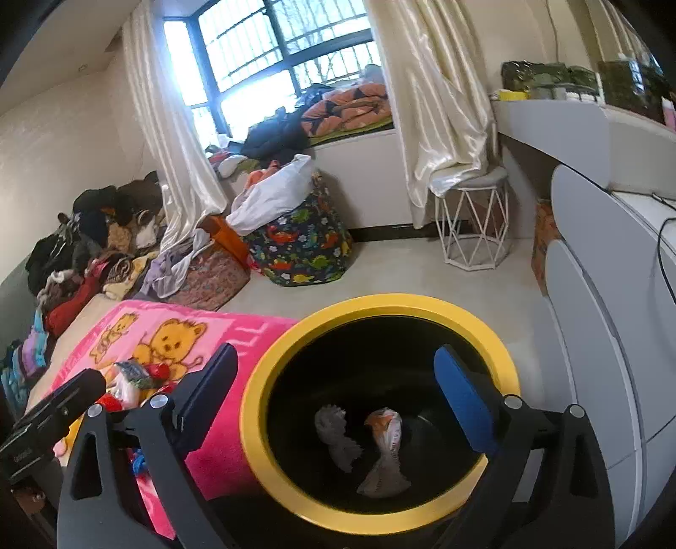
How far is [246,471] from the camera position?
0.714ft

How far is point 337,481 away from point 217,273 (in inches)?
53.19

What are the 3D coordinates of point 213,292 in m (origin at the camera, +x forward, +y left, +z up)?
(1.400, 0.719, -0.095)

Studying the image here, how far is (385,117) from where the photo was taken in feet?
3.579

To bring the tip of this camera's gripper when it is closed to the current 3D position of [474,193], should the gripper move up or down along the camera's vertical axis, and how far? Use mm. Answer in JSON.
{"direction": "up", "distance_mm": 379}

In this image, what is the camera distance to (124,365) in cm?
29.3

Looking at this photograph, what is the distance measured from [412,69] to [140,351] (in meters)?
1.306

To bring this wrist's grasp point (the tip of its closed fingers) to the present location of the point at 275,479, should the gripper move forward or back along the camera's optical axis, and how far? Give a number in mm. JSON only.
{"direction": "forward", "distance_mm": 31}

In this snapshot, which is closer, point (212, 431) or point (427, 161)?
point (212, 431)

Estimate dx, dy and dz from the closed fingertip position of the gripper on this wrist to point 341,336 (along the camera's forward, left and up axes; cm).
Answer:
(19.6, -0.5, -3.9)

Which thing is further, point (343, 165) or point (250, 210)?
point (343, 165)

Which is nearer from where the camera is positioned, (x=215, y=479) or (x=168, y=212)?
(x=215, y=479)

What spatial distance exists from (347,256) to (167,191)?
139.7 cm

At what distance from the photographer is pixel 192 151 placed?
1.417 metres

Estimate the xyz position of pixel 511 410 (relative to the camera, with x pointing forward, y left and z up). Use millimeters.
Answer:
(60, -55, -42)

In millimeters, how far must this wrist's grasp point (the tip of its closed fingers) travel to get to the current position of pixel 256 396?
165

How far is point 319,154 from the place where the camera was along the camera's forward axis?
132.5 cm

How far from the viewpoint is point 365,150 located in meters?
1.227

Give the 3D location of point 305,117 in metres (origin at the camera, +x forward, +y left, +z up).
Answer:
(1.257, 0.175, 0.895)

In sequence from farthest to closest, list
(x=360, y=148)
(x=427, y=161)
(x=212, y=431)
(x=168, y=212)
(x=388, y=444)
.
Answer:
(x=168, y=212), (x=360, y=148), (x=427, y=161), (x=388, y=444), (x=212, y=431)

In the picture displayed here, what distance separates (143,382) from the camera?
290 mm

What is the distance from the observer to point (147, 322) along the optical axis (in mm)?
481

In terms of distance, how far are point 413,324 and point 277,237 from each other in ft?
3.153

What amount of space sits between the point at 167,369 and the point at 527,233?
5.126 feet

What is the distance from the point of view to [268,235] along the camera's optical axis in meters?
1.164

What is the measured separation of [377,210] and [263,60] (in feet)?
5.904

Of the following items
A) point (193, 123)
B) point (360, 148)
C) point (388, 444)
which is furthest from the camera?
point (193, 123)
